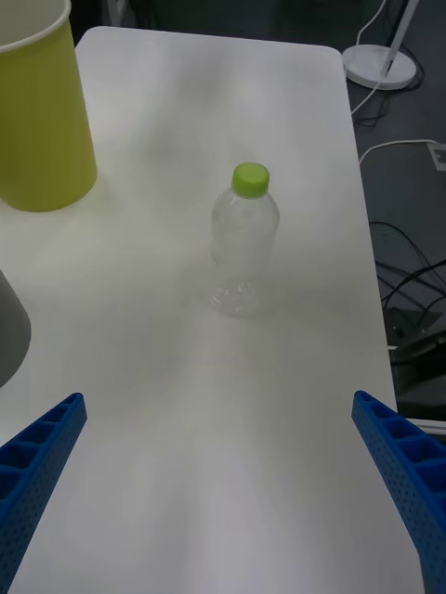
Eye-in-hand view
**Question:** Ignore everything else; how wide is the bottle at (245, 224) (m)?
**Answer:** Best guess: 0.060 meters.

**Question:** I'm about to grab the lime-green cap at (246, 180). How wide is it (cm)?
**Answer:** Around 3.0 centimeters, I'd say.

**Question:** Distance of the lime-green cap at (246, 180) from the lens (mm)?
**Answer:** Its depth is about 300 millimeters.

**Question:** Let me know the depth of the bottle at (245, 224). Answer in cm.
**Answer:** The bottle at (245, 224) sits about 32.8 centimeters away.

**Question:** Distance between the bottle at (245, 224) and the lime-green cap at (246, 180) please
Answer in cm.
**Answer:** roughly 4.1 centimeters

